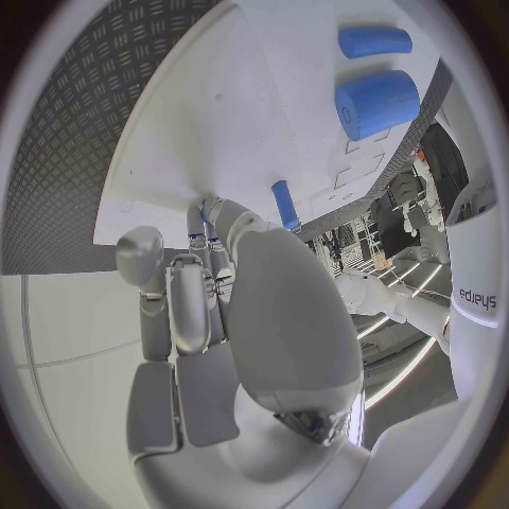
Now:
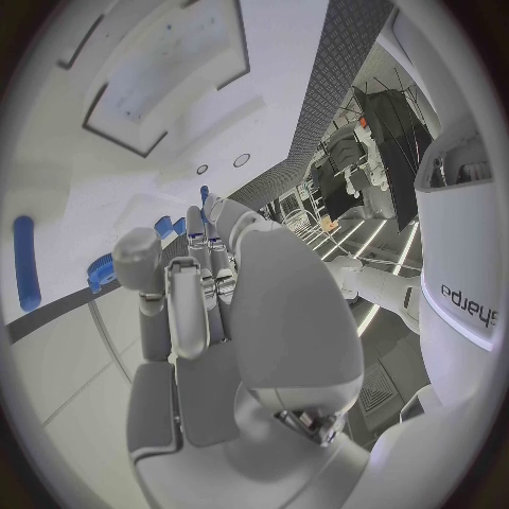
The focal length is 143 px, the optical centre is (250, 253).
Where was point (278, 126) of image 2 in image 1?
[368, 179]
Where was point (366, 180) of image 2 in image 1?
[423, 218]
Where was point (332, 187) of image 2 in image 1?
[389, 221]
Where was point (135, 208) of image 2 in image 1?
[295, 205]
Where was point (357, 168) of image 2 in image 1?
[416, 204]
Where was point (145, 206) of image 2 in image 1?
[298, 206]
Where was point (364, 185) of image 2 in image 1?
[421, 223]
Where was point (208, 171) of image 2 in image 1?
[332, 197]
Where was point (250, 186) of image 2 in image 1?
[338, 210]
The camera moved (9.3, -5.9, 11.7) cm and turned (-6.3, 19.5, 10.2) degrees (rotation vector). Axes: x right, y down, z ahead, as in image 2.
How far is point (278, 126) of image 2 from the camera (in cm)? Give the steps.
In image 1: (368, 179)
Lens distortion: too large to triangulate
Estimated depth ≈ 13.2 cm
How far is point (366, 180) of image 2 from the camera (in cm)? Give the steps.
In image 1: (423, 218)
Lens distortion: too large to triangulate
Estimated depth ≈ 174.6 cm
